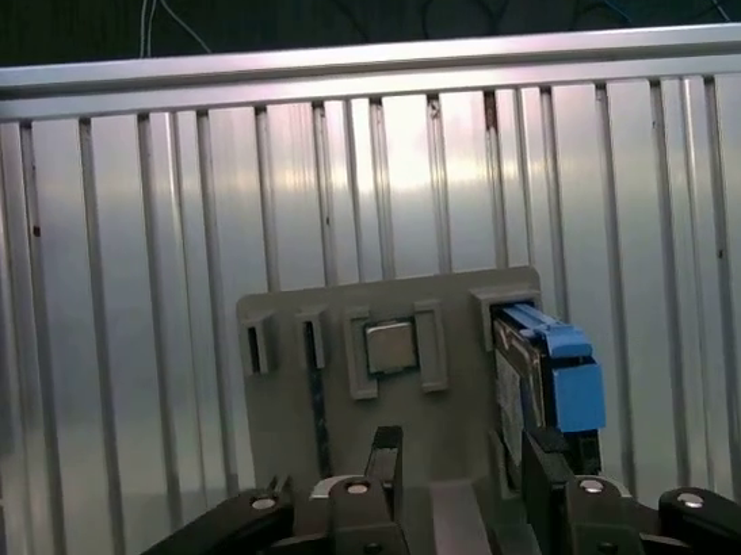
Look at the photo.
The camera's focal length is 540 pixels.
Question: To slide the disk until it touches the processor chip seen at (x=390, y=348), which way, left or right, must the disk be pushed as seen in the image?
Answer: left

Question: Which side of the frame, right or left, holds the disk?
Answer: right

